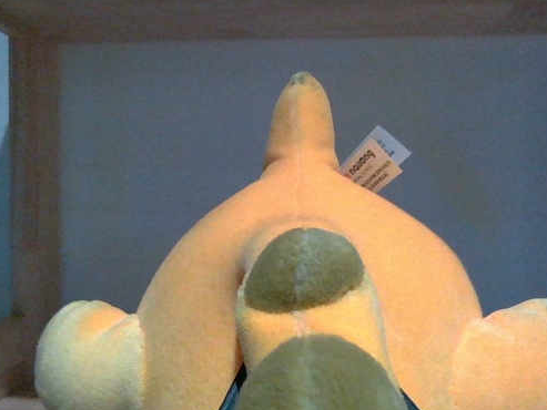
The orange-yellow plush animal at x=317, y=278 — depth? In meters, please. Answer: ~0.076m.
I wonder if the surface at x=426, y=31 is further away from the camera than the surface at x=313, y=131. Return a boolean. Answer: True
Ranking the surface at x=311, y=88 and the surface at x=60, y=319 by distance from the camera, which comes out farther? Answer: The surface at x=311, y=88.
Does the surface at x=412, y=33 sit beyond the 1m mark from the camera? Return a boolean. Answer: False
From the camera's point of view, is the surface at x=429, y=3 or the surface at x=326, y=372 farther away? Answer: The surface at x=429, y=3.
